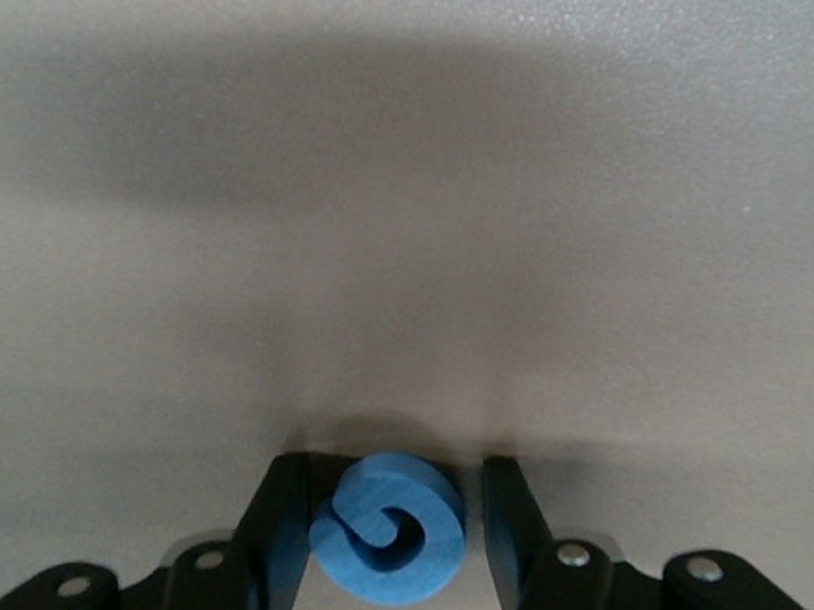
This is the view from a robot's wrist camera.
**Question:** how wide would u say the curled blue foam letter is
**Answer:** 3 centimetres

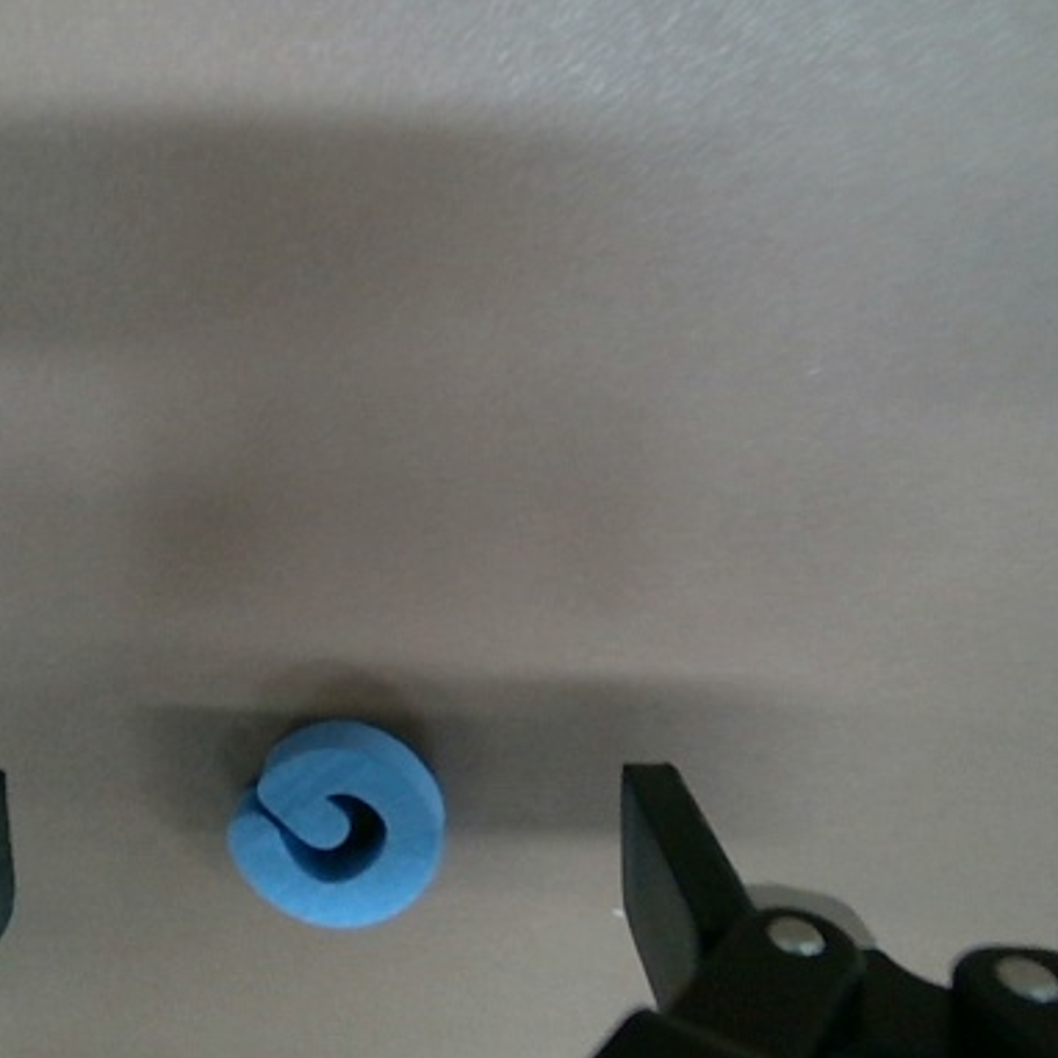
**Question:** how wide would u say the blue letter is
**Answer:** 3 centimetres

